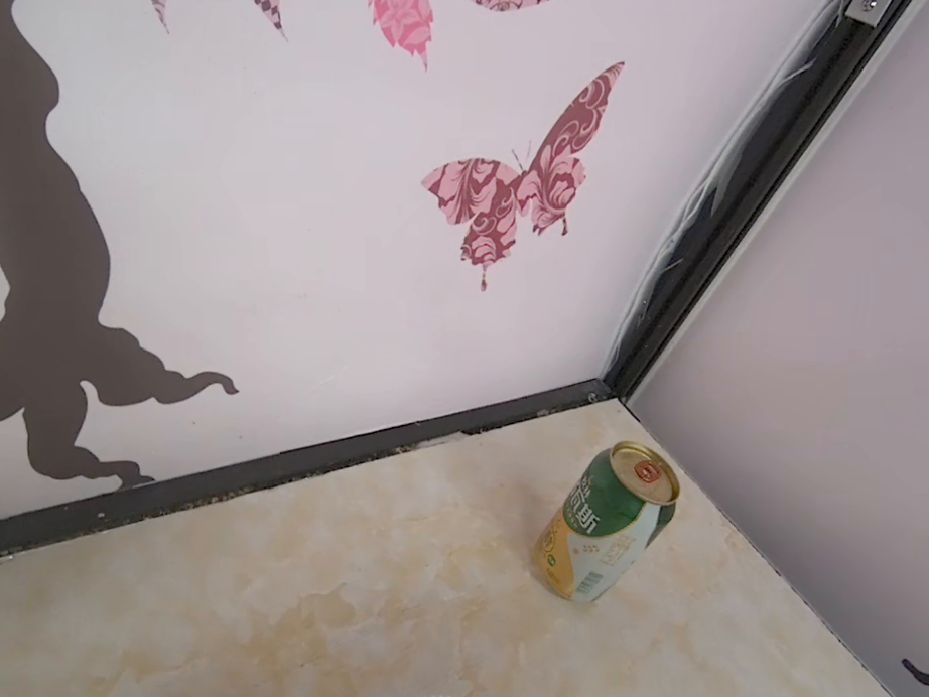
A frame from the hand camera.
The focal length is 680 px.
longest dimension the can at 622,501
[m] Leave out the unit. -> 0.12
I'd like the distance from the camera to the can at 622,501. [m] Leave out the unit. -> 0.46
